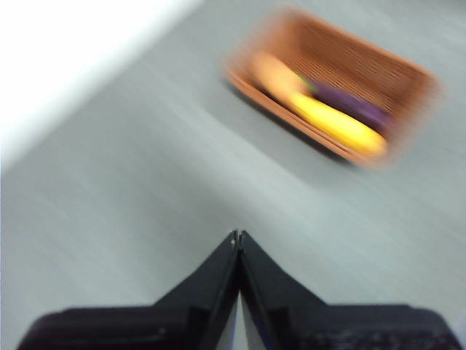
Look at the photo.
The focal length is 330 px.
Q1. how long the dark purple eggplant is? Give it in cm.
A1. close to 17.0cm

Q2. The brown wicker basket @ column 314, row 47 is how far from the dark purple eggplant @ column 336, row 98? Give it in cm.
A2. I'd say 14.6cm.

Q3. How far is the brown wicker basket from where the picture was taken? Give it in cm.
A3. It's about 62.2cm away.

